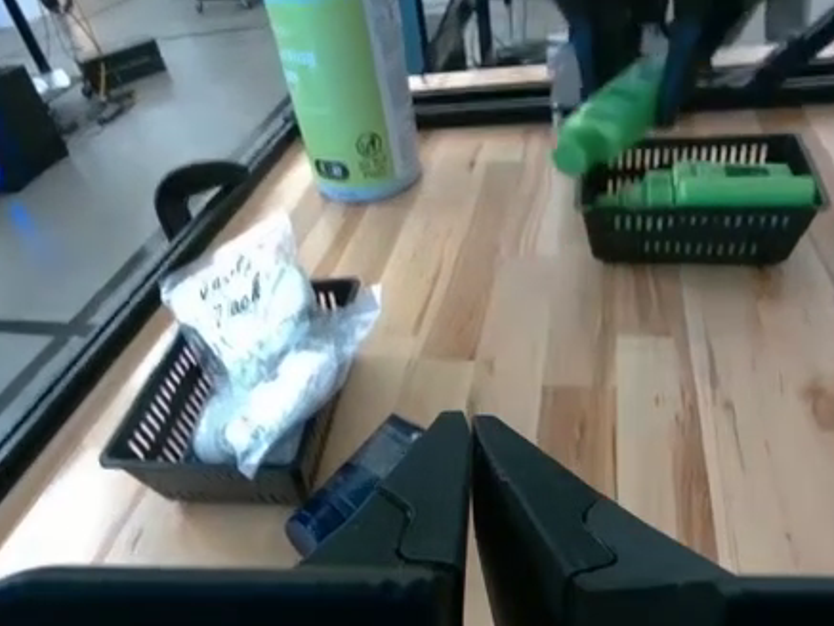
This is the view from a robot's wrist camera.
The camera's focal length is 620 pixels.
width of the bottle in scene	3.8 centimetres
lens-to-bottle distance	32.3 centimetres
